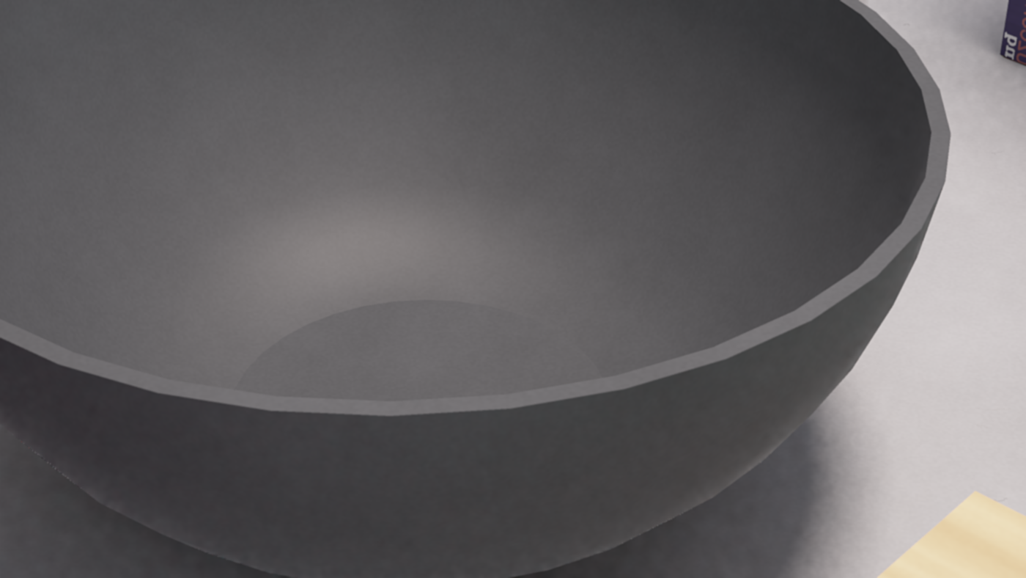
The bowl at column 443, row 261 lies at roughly 376 mm from the camera.
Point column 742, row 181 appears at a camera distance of 356 mm.
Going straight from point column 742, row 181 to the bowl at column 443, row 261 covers 62 mm.
